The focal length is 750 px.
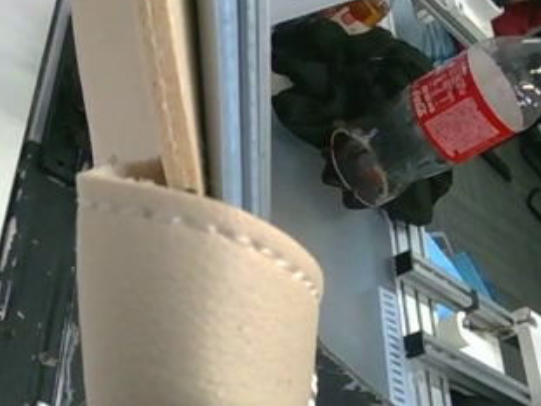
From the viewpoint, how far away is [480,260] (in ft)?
10.827

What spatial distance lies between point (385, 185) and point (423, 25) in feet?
2.229

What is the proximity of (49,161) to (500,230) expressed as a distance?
327.3cm

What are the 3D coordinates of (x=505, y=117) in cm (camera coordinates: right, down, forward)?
(24.6, -9.0, 79.7)

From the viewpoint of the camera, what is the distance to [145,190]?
0.229 ft

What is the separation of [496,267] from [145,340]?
3.465 metres

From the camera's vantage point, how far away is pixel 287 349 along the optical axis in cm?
7.1

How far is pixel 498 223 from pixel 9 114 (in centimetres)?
329.2

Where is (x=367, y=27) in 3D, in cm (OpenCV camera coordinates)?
(13.0, -23.7, 101.5)

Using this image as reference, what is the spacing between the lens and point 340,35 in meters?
0.948

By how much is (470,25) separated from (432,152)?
2.627ft

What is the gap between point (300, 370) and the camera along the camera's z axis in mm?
72

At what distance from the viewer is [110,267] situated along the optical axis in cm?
7.1

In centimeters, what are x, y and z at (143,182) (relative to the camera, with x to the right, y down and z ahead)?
(-1.2, -0.2, 7.1)

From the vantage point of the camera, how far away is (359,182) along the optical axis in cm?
91.5

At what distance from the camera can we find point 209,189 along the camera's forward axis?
0.250 feet

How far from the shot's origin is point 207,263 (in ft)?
0.227
